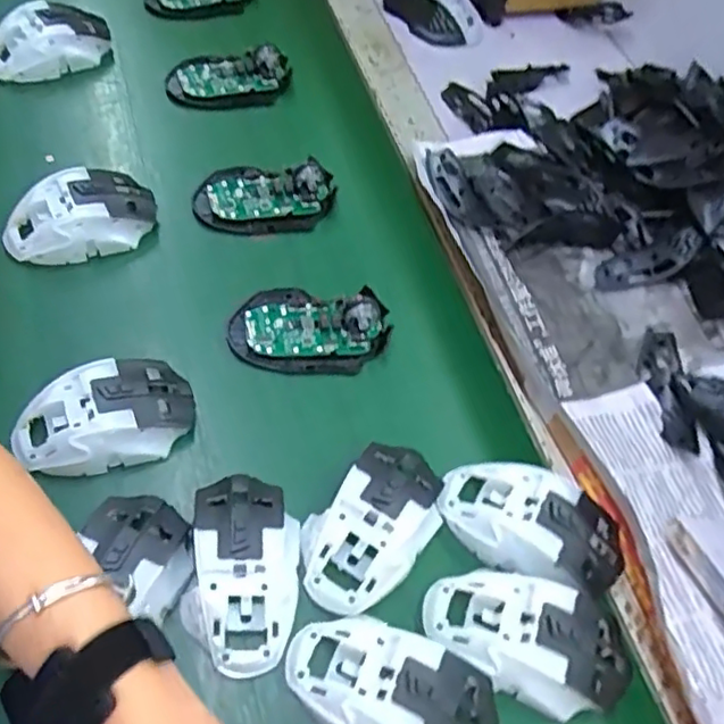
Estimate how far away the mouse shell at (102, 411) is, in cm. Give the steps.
Edge pixels: (10, 438), (194, 396)
True span ≈ 12.2 cm
Apparent span = sqrt((194 - 10)^2 + (438 - 396)^2) = 189 px
Focal length ≈ 680 px
Distance from the camera = focal length * true span / apparent span = 680 * 12.2 / 189 = 43.9 cm
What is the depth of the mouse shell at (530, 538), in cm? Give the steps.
Edge pixels: (437, 499), (621, 551)
True span ≈ 12.0 cm
Apparent span = sqrt((621 - 437)^2 + (551 - 499)^2) = 191 px
Distance from the camera = focal length * true span / apparent span = 680 * 12.0 / 191 = 42.7 cm
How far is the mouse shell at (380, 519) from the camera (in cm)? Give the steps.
Edge pixels: (426, 462), (313, 603)
True span ≈ 10.9 cm
Apparent span = sqrt((426 - 313)^2 + (603 - 462)^2) = 181 px
Distance from the camera = focal length * true span / apparent span = 680 * 10.9 / 181 = 41.0 cm
